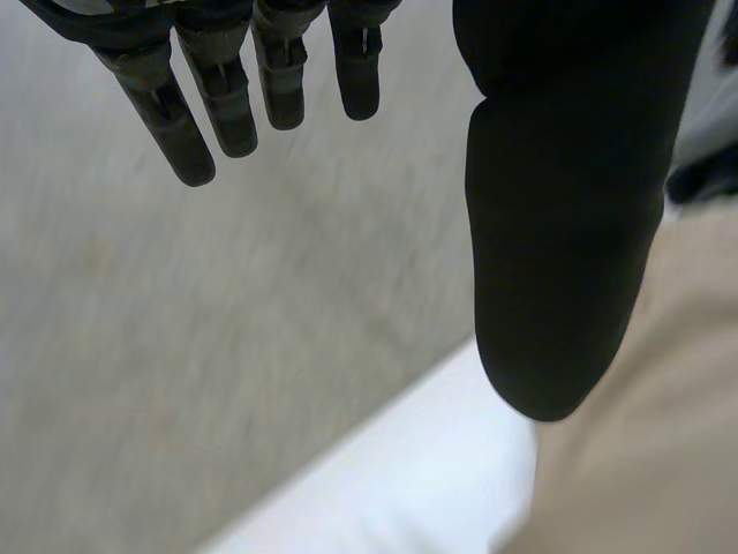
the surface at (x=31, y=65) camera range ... 58.1 cm
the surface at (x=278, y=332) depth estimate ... 65.8 cm
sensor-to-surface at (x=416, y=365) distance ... 72.9 cm
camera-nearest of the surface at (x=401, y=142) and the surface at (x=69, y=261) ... the surface at (x=69, y=261)
